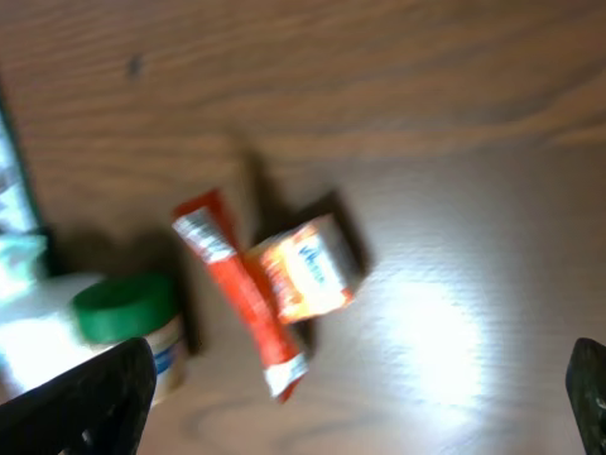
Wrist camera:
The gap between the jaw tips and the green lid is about 9 inches.
